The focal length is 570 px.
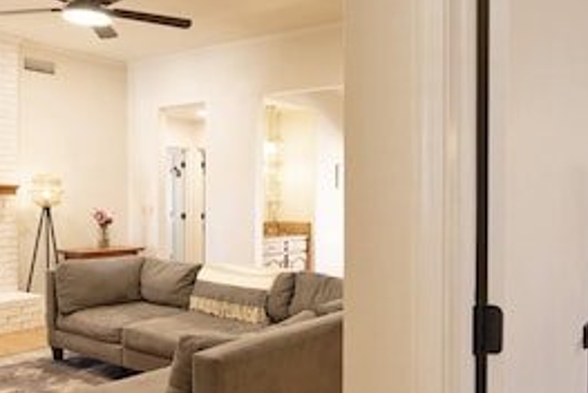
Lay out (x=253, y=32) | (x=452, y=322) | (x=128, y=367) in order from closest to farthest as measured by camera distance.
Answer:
(x=452, y=322) → (x=128, y=367) → (x=253, y=32)

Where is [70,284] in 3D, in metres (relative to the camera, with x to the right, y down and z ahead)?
(-1.65, 0.69, 4.59)

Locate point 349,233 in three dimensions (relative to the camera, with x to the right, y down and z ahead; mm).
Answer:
(112, 70, 1041)

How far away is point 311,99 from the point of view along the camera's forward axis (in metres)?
6.55

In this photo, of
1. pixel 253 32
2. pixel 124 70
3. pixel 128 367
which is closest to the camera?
pixel 128 367

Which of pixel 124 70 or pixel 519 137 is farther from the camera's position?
pixel 124 70

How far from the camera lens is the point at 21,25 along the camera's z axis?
5.85 m

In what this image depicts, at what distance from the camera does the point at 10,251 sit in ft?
20.6

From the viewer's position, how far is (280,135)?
8755mm

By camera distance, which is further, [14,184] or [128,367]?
[14,184]

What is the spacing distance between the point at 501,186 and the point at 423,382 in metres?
0.39

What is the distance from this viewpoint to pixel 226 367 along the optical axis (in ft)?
7.08

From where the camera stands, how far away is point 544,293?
1218 mm

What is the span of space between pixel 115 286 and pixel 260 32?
279 centimetres

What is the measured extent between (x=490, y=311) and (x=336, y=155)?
6257 millimetres

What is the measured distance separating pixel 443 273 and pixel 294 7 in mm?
4401

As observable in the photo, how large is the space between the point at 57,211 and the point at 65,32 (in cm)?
196

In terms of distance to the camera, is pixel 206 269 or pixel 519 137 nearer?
pixel 519 137

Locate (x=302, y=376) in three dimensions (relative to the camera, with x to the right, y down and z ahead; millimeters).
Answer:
(60, 807, 2510)

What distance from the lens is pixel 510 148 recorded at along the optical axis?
1040 mm

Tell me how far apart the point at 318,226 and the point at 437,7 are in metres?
6.60

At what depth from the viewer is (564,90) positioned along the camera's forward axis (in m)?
1.36

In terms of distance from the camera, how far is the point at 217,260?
6259mm
